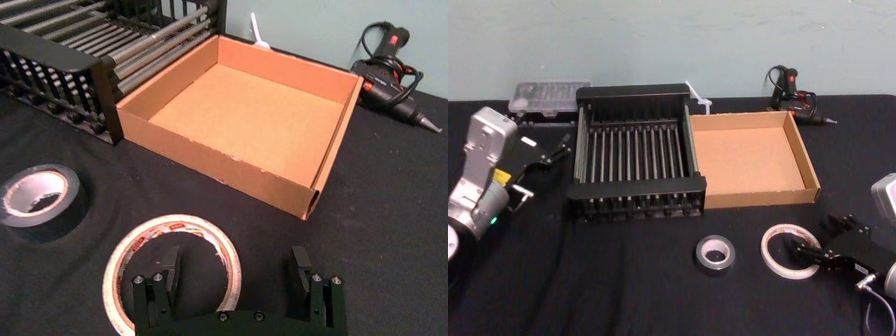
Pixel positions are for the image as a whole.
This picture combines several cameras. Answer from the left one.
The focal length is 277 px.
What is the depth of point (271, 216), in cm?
23.0
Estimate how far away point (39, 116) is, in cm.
30.2
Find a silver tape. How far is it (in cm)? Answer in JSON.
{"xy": [50, 222], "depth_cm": 19.3}
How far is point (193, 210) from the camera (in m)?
0.230
